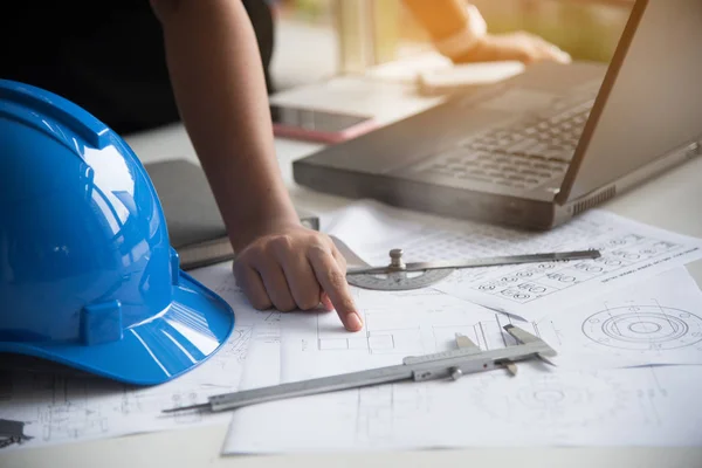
The distance between the camera and the caliper sliding scale @ (x=399, y=371) comes out to 0.832 metres.
The estimate for the length of the caliper sliding scale @ (x=399, y=371) is 0.222 metres.
The caliper sliding scale @ (x=399, y=371) lies at a distance from the metal protractor @ (x=442, y=268) of about 0.161 metres.
